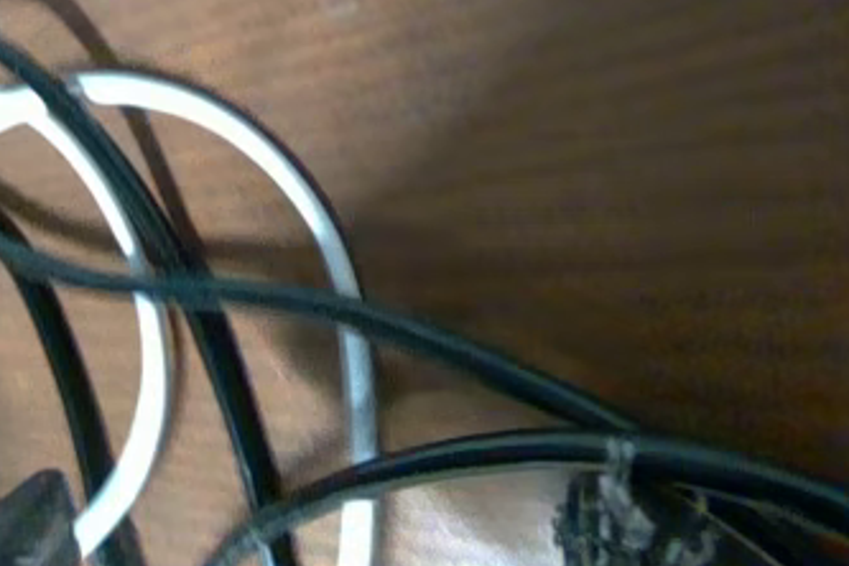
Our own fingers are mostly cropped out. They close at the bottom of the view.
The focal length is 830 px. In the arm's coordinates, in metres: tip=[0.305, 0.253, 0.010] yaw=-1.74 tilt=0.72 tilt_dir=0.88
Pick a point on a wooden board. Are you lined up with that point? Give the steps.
Wooden board: at (674, 52)
Where the gripper would land, going straight down: (403, 499)
Error right in the picture ≈ 0.033 m
Error up in the picture ≈ 0.056 m
Picture right, in the arm's axes = (cos(yaw), sin(yaw)) = (cos(-1.74), sin(-1.74)) = (-0.168, -0.986)
Picture up, in the arm's axes = (-sin(yaw), cos(yaw)) = (0.986, -0.168)
Move = error right × picture right + error up × picture up = 0.033 × (-0.168, -0.986) + 0.056 × (0.986, -0.168) = (0.050, -0.042) m
Goal = tip + move = (0.305, 0.253) + (0.050, -0.042) = (0.355, 0.211) m
Length of the move = √(0.050² + (-0.042)²) = 0.065 m
Lined up (within 0.02 m)? 0.065 ≥ 0.02, so no
